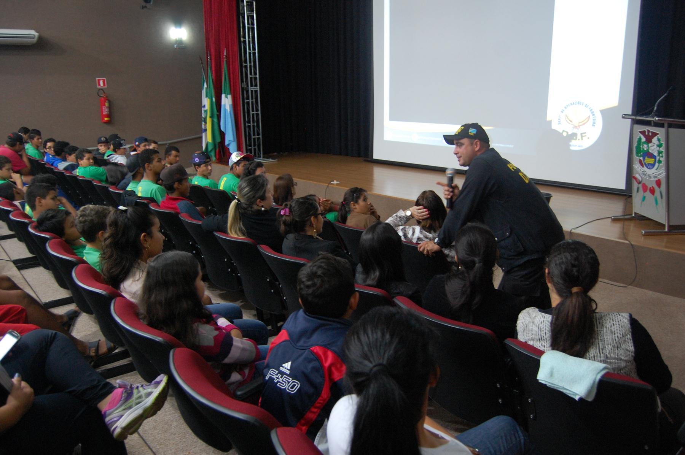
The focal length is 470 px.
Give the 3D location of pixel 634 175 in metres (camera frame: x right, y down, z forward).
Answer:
(2.68, -0.48, 4.28)

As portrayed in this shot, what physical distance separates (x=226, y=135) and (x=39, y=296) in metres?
5.88

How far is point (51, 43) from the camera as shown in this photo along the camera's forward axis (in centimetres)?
886

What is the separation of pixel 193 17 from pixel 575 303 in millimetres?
10696

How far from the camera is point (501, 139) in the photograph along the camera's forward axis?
20.9 ft

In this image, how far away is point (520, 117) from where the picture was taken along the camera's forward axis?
20.1ft

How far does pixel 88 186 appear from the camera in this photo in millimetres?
5164

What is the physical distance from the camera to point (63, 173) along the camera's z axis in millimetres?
5727

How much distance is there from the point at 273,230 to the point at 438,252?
1.12 m

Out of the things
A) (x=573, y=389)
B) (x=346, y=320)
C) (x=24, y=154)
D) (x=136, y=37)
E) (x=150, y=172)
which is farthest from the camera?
(x=136, y=37)

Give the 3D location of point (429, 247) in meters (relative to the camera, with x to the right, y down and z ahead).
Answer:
(0.49, 0.11, 2.64)

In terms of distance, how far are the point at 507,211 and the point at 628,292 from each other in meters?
1.75

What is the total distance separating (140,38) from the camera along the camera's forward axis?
969 centimetres

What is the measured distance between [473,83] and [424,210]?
13.8 feet

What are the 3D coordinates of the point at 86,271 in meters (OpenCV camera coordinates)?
(-1.13, 0.19, 2.05)

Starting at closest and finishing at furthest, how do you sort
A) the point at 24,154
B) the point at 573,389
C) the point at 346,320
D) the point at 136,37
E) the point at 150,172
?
1. the point at 573,389
2. the point at 346,320
3. the point at 150,172
4. the point at 24,154
5. the point at 136,37

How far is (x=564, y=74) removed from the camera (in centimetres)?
553

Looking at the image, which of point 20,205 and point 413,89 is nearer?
point 20,205

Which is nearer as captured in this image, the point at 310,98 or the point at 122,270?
the point at 122,270

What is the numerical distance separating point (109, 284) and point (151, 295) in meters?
0.75

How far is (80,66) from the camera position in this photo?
917 centimetres

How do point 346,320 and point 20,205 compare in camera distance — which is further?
point 20,205

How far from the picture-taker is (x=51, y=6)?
8.73 m
